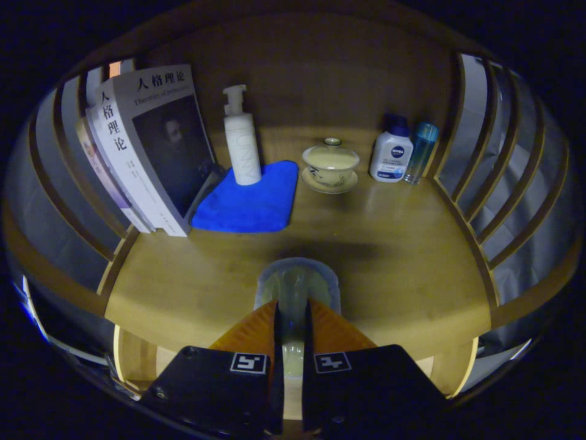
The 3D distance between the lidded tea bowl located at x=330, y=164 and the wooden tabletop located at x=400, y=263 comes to 0.171 m.
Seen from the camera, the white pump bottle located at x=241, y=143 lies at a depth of 0.264 m.
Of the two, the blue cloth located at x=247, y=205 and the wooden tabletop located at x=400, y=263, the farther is the blue cloth.
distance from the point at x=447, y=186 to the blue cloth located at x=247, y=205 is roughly 0.348 m
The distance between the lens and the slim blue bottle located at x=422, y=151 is 0.258 m.
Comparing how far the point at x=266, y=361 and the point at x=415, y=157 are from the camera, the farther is the point at x=415, y=157.
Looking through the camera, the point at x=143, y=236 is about 0.247 m away.
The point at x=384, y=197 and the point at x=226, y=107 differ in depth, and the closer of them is the point at x=226, y=107.
